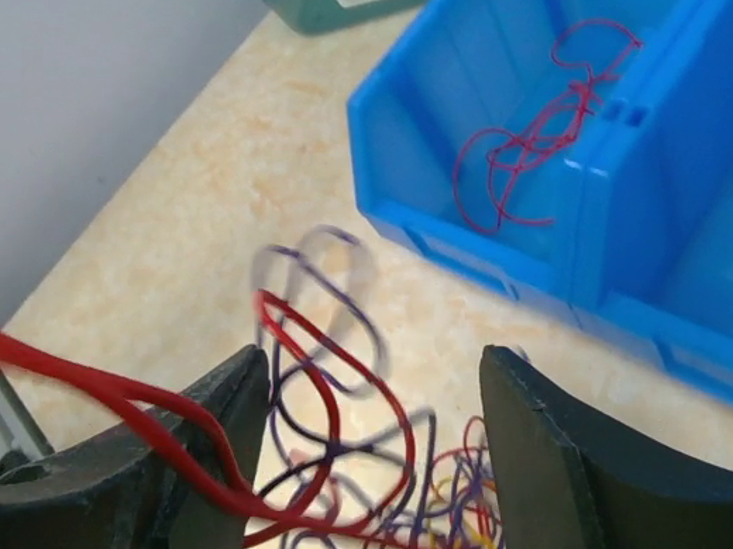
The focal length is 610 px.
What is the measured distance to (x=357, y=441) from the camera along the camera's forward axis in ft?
1.18

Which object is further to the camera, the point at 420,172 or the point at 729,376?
the point at 420,172

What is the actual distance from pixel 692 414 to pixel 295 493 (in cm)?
22.1

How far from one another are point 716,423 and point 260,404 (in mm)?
232

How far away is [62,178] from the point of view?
0.65 m

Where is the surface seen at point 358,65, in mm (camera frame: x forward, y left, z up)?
(557, 7, 191)

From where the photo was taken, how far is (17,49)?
58.7cm

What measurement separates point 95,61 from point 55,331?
0.917 ft

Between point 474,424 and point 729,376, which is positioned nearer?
point 729,376

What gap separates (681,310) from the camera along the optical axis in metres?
0.30

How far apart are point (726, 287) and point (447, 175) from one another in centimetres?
17.8

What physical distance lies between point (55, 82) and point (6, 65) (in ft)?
0.15

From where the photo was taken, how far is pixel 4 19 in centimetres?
57.2

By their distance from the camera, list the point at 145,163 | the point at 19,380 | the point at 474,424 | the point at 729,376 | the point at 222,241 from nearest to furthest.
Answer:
the point at 729,376 → the point at 474,424 → the point at 222,241 → the point at 19,380 → the point at 145,163

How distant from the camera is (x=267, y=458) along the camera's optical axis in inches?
15.15

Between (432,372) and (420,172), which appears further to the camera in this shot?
(420,172)

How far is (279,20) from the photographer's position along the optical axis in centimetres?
67.2

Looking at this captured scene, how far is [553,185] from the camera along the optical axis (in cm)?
37.9

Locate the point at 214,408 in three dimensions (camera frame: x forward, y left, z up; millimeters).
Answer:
(104, 25, -23)

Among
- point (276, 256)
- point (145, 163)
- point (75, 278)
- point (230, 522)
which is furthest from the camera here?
point (145, 163)

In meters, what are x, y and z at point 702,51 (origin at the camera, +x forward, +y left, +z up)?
(0.250, -0.143, 0.095)

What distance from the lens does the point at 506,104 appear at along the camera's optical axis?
41.4cm

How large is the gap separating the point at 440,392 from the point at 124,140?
0.50m
